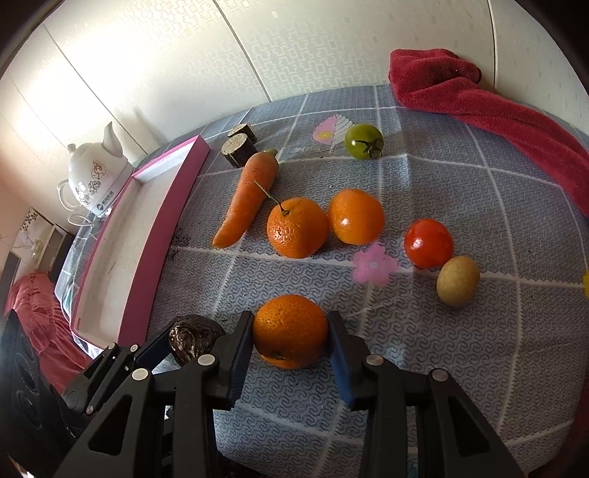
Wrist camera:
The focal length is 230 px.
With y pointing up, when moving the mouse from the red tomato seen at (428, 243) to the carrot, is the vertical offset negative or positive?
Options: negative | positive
positive

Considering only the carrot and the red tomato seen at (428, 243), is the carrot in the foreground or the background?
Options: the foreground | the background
the background

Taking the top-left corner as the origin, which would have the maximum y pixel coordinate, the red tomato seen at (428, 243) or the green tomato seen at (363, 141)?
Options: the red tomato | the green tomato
the red tomato

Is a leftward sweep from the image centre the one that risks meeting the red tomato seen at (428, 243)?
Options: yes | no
no

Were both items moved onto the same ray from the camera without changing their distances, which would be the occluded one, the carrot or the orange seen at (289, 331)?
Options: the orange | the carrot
the carrot

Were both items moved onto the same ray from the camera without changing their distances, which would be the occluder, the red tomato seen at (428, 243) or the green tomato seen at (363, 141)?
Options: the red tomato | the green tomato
the red tomato

